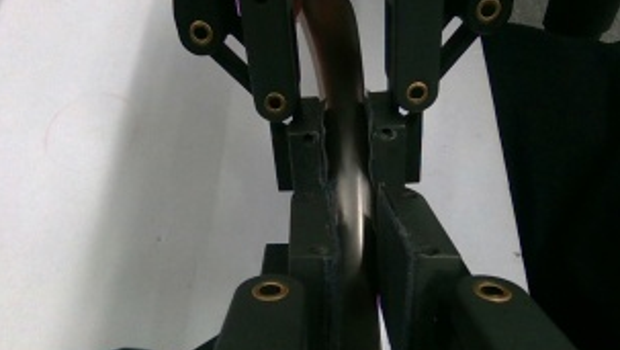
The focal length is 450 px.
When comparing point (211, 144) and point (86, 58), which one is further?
point (86, 58)

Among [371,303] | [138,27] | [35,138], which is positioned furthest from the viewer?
[138,27]

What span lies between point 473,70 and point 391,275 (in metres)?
0.138

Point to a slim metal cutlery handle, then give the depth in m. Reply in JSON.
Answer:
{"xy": [332, 29], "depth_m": 0.122}

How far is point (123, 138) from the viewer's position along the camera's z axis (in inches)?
7.45

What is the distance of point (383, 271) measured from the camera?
3.51 inches

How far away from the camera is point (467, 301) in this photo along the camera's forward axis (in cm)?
6.2

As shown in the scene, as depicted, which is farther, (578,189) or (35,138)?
(578,189)

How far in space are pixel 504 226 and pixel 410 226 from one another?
96mm

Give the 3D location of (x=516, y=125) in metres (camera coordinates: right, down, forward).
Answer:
(0.112, -0.026, 0.240)

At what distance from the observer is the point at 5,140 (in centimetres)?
19.3

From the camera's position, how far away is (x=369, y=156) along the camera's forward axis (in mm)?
105

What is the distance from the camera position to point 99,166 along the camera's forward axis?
183 millimetres

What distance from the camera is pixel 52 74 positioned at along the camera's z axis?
20.8 centimetres

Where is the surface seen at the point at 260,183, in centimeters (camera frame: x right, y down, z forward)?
(-1.9, 0.3, 17.5)

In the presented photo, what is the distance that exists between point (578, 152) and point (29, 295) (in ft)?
0.850

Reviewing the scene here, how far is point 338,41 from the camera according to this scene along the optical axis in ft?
0.398

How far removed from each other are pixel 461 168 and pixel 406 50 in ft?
0.306
